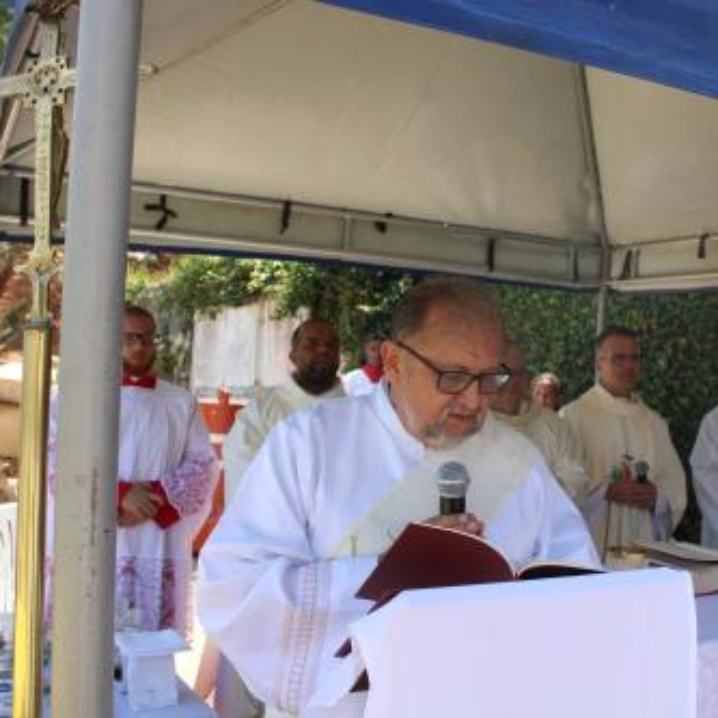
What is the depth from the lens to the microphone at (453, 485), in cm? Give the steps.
Opposite edges: (453, 460), (453, 516)
Actual size across the view ≈ 10.9 cm
Apparent size = 516 − 460 = 56 px
Focal length ≈ 970 px
Distance = focal length × actual size / apparent size = 970 × 10.9 / 56 = 188.8 cm
